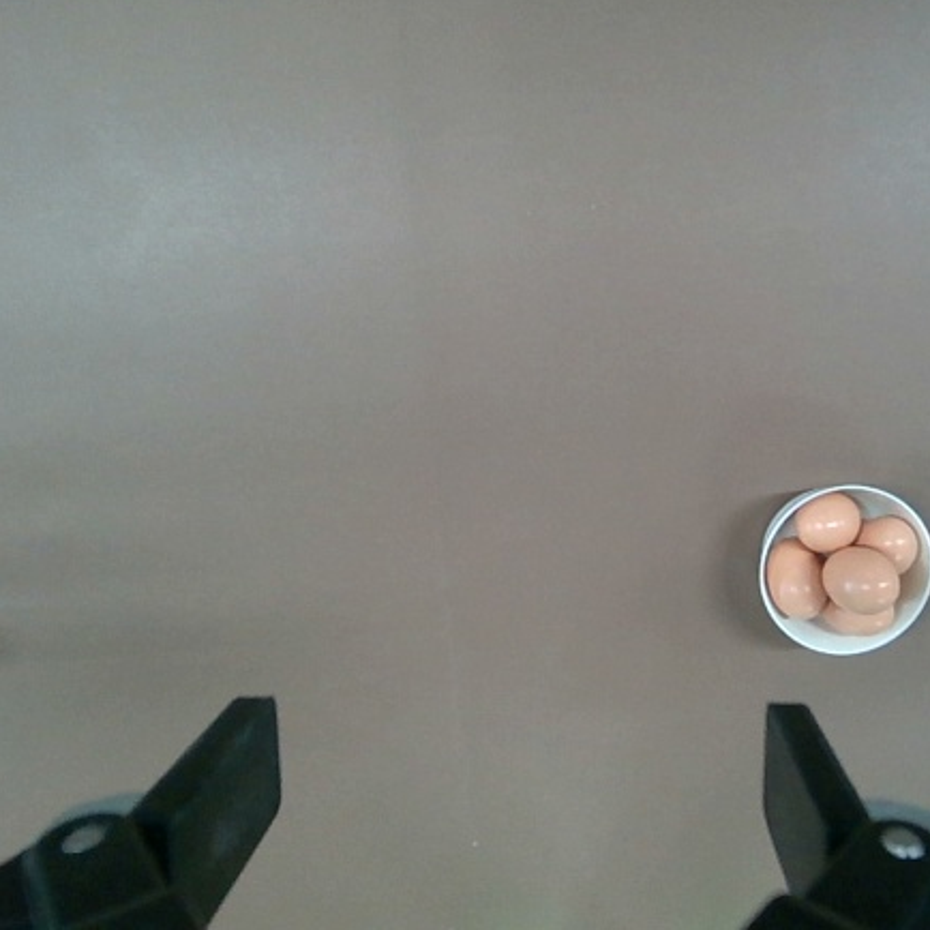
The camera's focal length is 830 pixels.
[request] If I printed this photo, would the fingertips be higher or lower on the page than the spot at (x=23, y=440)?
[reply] The fingertips are lower in the photo.
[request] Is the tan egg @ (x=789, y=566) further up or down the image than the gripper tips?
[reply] In the image, the tan egg @ (x=789, y=566) appears further up.
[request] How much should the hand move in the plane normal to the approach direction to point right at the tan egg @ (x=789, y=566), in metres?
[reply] You'd move 0.153 m right and 0.086 m down.
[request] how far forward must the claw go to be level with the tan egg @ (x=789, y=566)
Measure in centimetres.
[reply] 38.8 cm forward.
